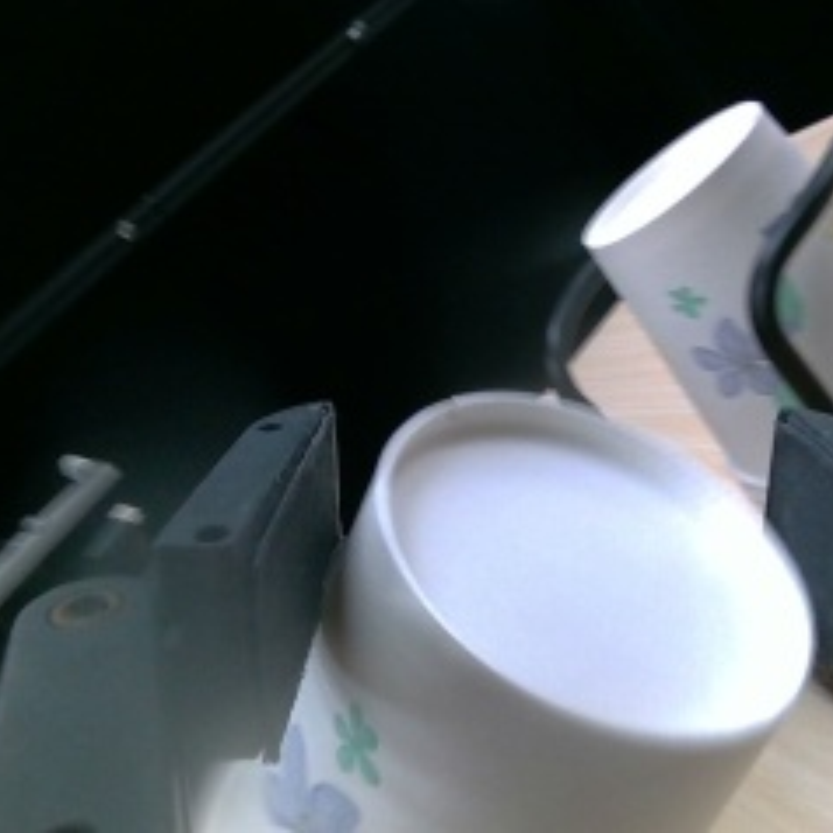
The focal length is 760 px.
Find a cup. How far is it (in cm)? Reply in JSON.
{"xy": [561, 663], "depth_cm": 7.1}
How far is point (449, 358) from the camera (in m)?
1.30
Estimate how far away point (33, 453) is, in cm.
110.5
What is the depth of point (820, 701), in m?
0.22
